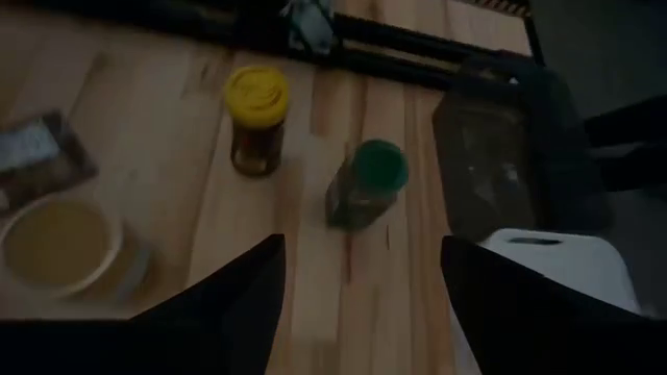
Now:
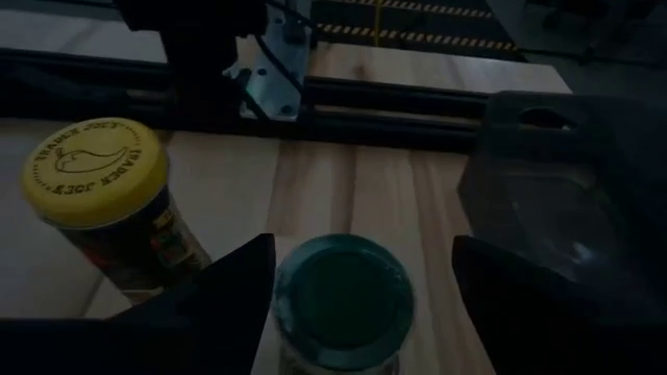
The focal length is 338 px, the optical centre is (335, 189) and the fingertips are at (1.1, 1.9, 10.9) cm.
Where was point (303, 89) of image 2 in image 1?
[334, 25]
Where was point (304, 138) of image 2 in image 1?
[331, 64]
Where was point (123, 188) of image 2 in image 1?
[276, 110]
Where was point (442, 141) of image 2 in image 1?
[428, 79]
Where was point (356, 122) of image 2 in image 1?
[371, 58]
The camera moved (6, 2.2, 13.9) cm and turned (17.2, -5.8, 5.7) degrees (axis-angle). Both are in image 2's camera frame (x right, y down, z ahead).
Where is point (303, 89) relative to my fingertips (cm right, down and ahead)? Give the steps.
Match in image 1: (334, 25)
Lens distortion: small
Corrected for the turn = (334, 25) rotated by (-17.2, 5.8, -5.7) degrees = (357, 136)
Shift in x = 357 - 303 = 54 px
Pixels from centre = 357 - 335 = 22 px
Depth = (focal length · move right - pixels from centre · move ahead) / shift = (338 · 6 - 22 · 13.9) / 54 = (2028 - 305.8) / 54 = 1722.2 / 54 = 31.9 cm
Right of the camera = (x - centre x) · depth / focal length = (303 - 335) · 31.9 / 338 = -3.0 cm
Down from the camera = (y - centre y) · depth / focal length = (89 - 189) · 31.9 / 338 = -9.4 cm
From the fingertips = (right, down, depth) - fingertips = (-3.0, -9.4, 31.9) - (1.1, 1.9, 10.9) = (-4.1, -11.3, 21.0) cm
Between the fingers? no
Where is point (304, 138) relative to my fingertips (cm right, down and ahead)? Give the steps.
Match in image 1: (331, 64)
Lens distortion: small
Corrected for the turn = (331, 64) rotated by (-17.2, 5.8, -5.7) degrees = (358, 170)
Shift in x = 358 - 304 = 54 px
Pixels from centre = 358 - 335 = 23 px
Depth = (focal length · move right - pixels from centre · move ahead) / shift = (338 · 6 - 23 · 13.9) / 54 = (2028 - 319.7) / 54 = 1708.3 / 54 = 31.6 cm
Right of the camera = (x - centre x) · depth / focal length = (304 - 335) · 31.6 / 338 = -2.9 cm
Down from the camera = (y - centre y) · depth / focal length = (138 - 189) · 31.6 / 338 = -4.8 cm
From the fingertips = (right, down, depth) - fingertips = (-2.9, -4.8, 31.6) - (1.1, 1.9, 10.9) = (-4.0, -6.7, 20.7) cm
Between the fingers? no
